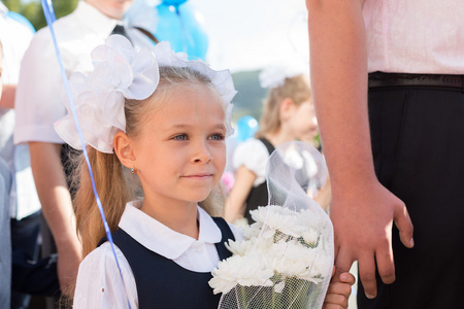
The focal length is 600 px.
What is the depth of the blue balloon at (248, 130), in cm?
568.4
